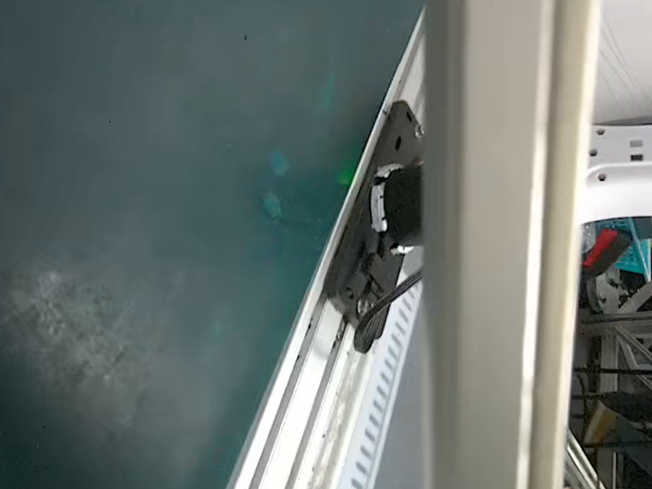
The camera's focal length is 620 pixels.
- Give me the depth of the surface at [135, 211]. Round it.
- about 13 in
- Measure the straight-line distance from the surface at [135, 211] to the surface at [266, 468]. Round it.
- about 6 in
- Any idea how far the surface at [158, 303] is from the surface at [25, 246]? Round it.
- about 3 in
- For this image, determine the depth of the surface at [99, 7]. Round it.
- about 13 in
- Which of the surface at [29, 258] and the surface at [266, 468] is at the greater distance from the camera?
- the surface at [266, 468]
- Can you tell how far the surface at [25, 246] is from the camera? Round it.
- about 12 in
